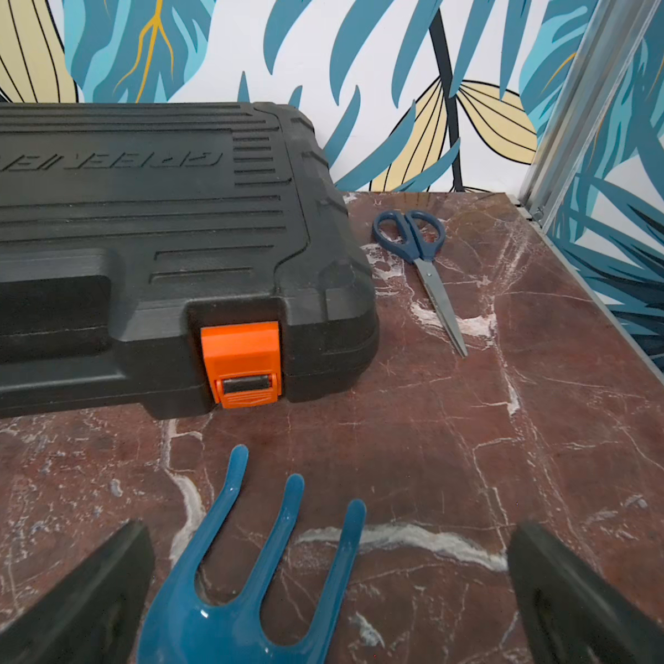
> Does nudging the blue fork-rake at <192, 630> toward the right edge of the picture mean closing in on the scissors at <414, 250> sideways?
Yes.
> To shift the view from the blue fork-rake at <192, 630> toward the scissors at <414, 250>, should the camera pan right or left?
Right.
